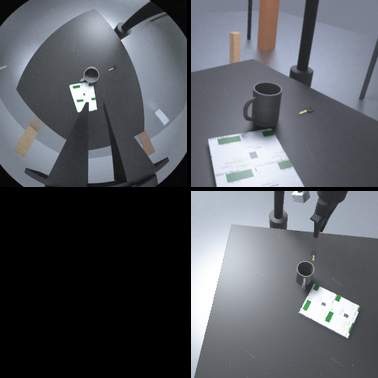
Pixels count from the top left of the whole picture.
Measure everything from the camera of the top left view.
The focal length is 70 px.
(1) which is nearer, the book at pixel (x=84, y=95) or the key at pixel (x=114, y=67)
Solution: the key
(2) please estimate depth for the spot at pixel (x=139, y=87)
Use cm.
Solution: 42.4 cm
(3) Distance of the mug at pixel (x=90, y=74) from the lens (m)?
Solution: 0.386 m
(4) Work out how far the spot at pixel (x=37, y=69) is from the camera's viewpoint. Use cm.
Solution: 35.4 cm
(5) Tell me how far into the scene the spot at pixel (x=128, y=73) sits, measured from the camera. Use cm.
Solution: 38.5 cm
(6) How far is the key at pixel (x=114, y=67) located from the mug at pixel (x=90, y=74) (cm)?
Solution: 14.1 cm
